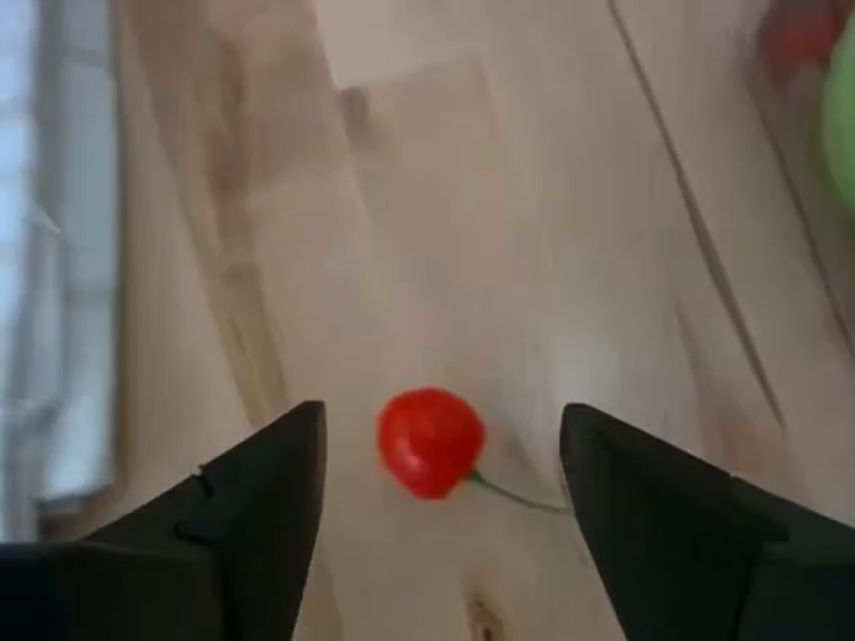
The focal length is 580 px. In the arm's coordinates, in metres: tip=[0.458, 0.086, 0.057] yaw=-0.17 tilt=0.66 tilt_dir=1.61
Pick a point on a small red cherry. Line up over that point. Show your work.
Small red cherry: at (430, 442)
Where the gripper would land: (453, 438)
Offset right in the image ~ -0.006 m
Offset up in the image ~ -0.001 m
Image right, in the arm's axes = (cos(yaw), sin(yaw)) = (cos(-0.17), sin(-0.17)) = (0.986, -0.169)
Image up, in the arm's axes = (-sin(yaw), cos(yaw)) = (0.169, 0.986)
Move = offset right * image right + offset up * image up = -0.006 * (0.986, -0.169) + (-0.001) * (0.169, 0.986) = (-0.006, 0.000) m
New position = tip + move = (0.458, 0.086) + (-0.006, 0.000) = (0.452, 0.086) m
Distance to move = sqrt((-0.006)**2 + 0.000**2) = 0.006 m
Already lined up (within 0.02 m)? 0.006 < 0.02, so yes
